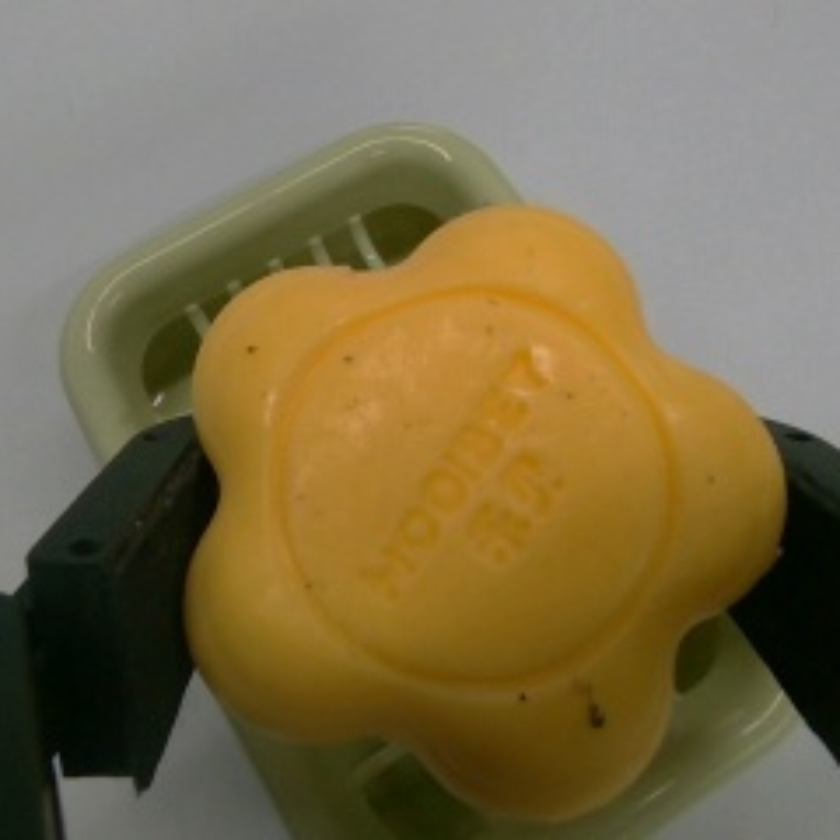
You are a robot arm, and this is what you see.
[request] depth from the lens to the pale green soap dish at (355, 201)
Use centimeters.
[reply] Approximately 14.3 cm.
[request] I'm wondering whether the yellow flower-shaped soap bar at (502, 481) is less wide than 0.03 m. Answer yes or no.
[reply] No.
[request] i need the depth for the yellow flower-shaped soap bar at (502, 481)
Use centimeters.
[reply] Approximately 6.7 cm.
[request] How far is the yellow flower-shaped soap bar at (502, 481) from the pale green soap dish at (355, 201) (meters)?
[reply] Approximately 0.090 m.
